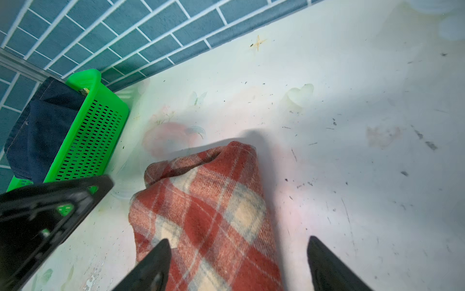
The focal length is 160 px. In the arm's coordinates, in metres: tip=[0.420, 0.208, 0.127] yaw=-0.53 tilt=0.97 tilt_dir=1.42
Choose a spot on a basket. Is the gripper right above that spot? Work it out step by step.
Basket: pixel (83, 157)
Going straight down, the gripper lands at: (282, 236)
Error right in the picture ≈ -0.403 m
Error up in the picture ≈ 0.143 m
Picture right, in the arm's axes = (cos(yaw), sin(yaw)) = (cos(-0.53), sin(-0.53)) = (0.863, -0.506)
Picture up, in the arm's axes = (-sin(yaw), cos(yaw)) = (0.506, 0.863)
Move = error right × picture right + error up × picture up = -0.403 × (0.863, -0.506) + 0.143 × (0.506, 0.863) = (-0.275, 0.327) m
New position = tip + move = (0.420, 0.208) + (-0.275, 0.327) = (0.145, 0.535) m
Distance to move = √((-0.275)² + 0.327²) = 0.427 m
Lined up (within 0.02 m)? 0.427 ≥ 0.02, so no
